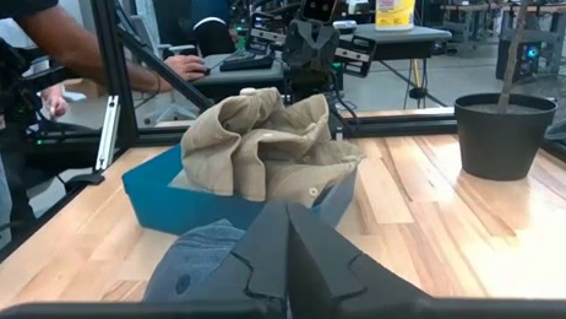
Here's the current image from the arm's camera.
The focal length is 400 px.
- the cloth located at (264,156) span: 197 mm
